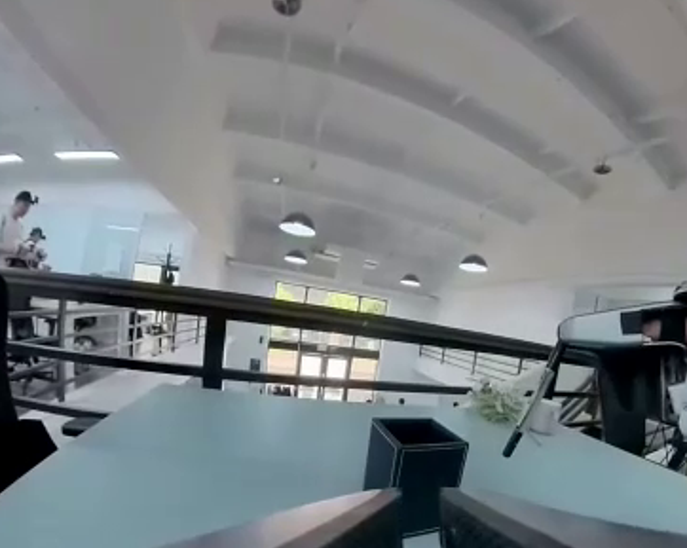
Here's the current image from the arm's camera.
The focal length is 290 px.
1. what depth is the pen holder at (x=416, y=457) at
24.0 centimeters
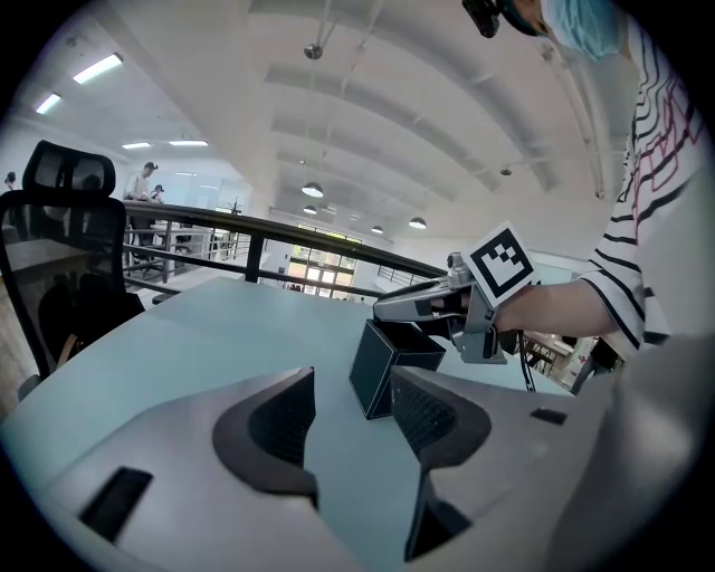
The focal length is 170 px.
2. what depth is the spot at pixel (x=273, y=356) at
28.4 centimeters
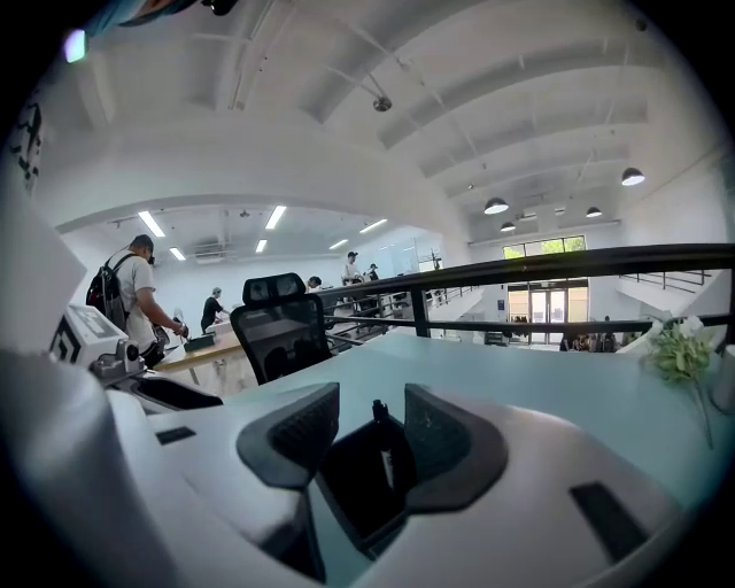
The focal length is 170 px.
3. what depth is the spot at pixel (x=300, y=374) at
51.9 centimeters
